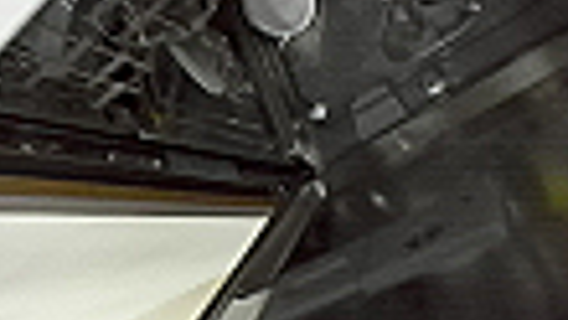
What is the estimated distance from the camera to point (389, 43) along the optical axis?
2.883 feet

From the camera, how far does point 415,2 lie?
2.808ft

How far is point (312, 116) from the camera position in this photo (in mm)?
938

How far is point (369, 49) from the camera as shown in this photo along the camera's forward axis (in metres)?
0.903

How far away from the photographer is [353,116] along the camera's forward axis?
909mm

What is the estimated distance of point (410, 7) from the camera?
86.2 centimetres

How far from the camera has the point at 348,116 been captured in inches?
36.13

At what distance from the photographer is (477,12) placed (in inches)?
31.13
